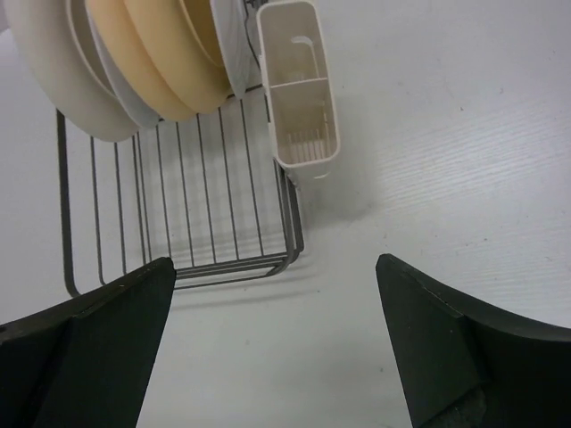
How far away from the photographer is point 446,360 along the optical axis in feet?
0.276

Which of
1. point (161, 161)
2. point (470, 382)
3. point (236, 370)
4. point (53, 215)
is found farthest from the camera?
point (53, 215)

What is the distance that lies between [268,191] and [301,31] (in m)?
0.173

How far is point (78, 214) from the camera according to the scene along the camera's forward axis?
19.72 inches

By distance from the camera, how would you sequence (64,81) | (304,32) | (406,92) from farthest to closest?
(406,92) → (64,81) → (304,32)

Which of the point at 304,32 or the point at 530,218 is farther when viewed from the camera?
the point at 530,218

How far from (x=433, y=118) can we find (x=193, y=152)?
0.276 metres

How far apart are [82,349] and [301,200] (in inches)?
12.20

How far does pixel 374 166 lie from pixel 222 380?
0.961ft

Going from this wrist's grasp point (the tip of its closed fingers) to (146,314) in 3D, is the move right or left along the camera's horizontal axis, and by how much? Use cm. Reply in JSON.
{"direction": "left", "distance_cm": 4.3}

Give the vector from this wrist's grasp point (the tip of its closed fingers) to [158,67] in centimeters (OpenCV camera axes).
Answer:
(-10.1, -14.2, 13.9)

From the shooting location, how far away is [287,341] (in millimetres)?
379

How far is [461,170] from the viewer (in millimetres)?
331

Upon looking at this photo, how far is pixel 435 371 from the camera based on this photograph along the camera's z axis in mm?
91

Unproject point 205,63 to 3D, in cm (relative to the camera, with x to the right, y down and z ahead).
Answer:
(-7.1, -13.4, 30.6)

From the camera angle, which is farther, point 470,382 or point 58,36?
point 58,36

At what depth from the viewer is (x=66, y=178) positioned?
19.96 inches

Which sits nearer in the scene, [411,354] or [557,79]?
[411,354]

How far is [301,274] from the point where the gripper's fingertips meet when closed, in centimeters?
23.4

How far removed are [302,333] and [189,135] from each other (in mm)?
273

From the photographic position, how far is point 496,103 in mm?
324

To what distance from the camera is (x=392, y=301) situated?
128 mm

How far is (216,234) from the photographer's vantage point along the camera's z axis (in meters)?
0.418

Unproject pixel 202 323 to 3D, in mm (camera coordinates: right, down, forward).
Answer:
(-101, 127, 418)

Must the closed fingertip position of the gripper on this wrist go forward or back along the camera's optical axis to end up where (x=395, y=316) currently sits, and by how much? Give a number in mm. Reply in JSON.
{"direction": "back", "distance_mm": 24}

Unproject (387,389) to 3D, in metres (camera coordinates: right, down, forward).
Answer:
(0.098, 0.168, 0.340)

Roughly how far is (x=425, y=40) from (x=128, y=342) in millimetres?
375
